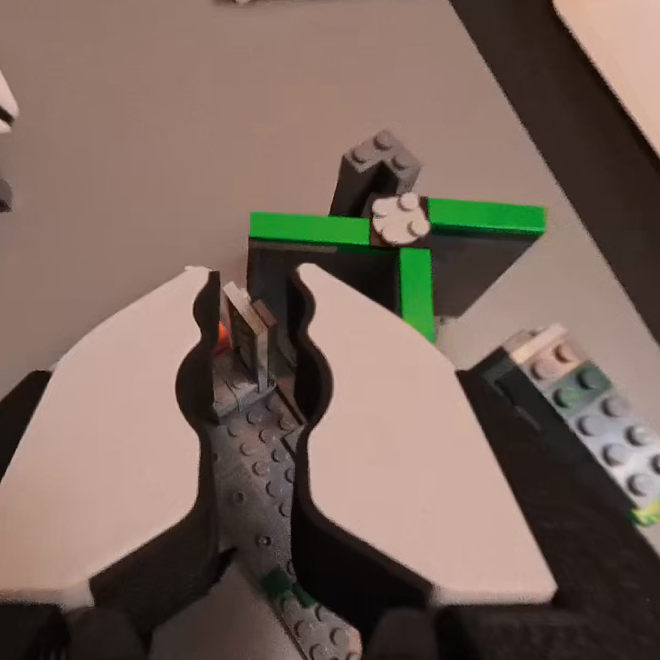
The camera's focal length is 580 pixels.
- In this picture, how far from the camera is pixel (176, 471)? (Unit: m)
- ~0.076m
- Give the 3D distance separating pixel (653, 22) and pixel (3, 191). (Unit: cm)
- ~30.8cm
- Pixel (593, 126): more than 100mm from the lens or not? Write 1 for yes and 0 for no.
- 1
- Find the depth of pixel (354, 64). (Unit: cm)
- ~26.9cm
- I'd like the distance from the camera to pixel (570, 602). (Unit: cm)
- ~6.7cm
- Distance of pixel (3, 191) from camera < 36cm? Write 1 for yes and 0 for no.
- 1
